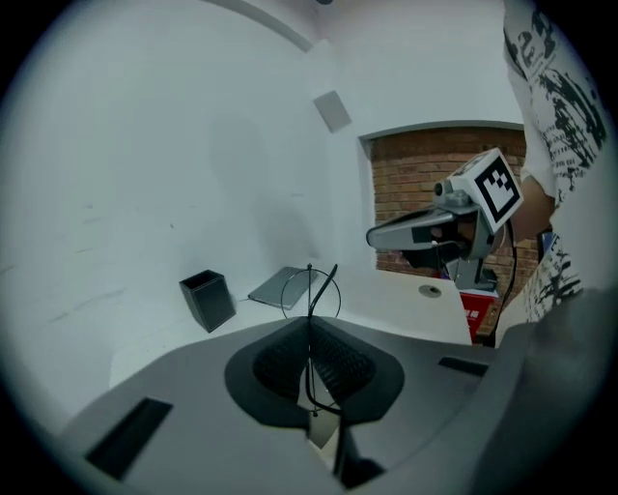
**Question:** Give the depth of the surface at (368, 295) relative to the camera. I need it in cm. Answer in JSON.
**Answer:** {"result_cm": 39.5}

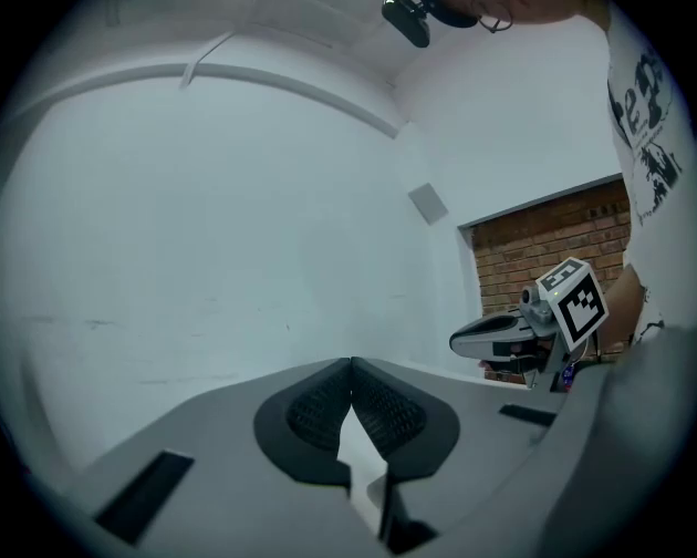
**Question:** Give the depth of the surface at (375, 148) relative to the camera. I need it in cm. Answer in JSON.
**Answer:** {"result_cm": 83.3}

